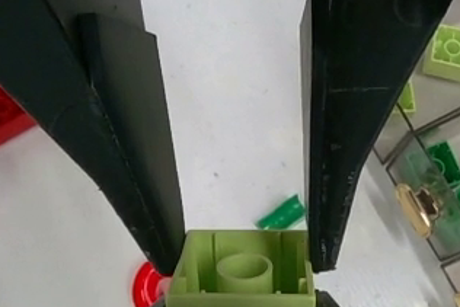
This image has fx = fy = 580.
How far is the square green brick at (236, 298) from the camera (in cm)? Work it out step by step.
Actual size: about 3.2 cm
Edges: (165, 298), (313, 298)
Size in pixels = 313 - 165 = 148 px
Depth = focal length * actual size / size in pixels = 580 * 3.2 / 148 = 12.5 cm
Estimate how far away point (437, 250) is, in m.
0.397
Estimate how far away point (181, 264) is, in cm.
13.6
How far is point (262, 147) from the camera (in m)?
0.413
